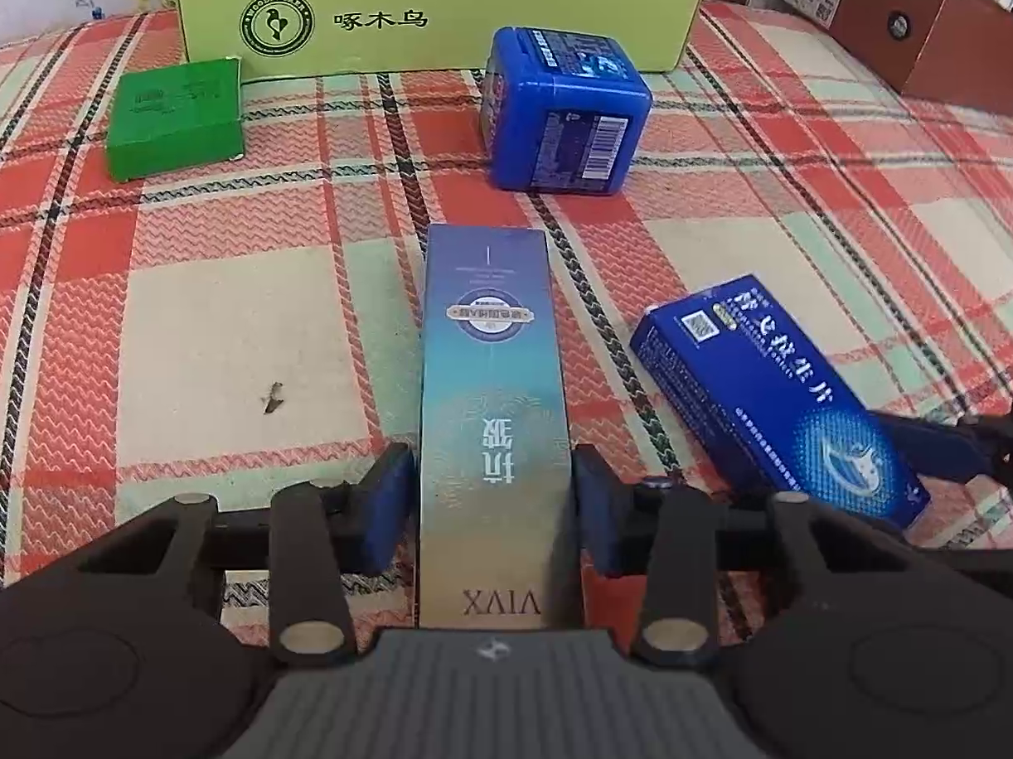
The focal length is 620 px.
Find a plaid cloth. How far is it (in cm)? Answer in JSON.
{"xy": [45, 287], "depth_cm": 18.5}
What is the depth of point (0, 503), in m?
0.132
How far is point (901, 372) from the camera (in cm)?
21.8
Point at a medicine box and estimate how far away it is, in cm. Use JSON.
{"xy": [767, 393], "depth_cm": 17.8}
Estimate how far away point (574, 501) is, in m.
0.136
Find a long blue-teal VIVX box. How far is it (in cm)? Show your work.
Position in the image: (491, 375)
Opposite edges: (420, 427), (569, 427)
Size in the image = 569 - 420 = 149 px
Actual size ≈ 3.6 cm
Depth = focal length · actual size / size in the image = 620 · 3.6 / 149 = 15.0 cm
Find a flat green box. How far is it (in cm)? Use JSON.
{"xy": [176, 115], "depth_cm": 22.5}
